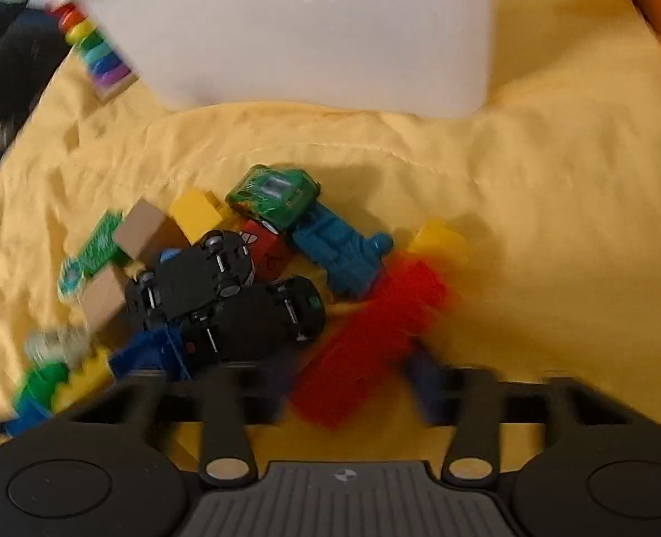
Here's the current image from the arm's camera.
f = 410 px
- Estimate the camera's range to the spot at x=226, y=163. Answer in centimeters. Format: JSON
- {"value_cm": 23.5}
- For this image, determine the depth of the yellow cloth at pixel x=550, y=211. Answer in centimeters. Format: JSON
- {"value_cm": 16.8}
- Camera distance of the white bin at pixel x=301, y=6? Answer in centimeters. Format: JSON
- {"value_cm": 16.6}
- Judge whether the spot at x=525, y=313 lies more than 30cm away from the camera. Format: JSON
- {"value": false}
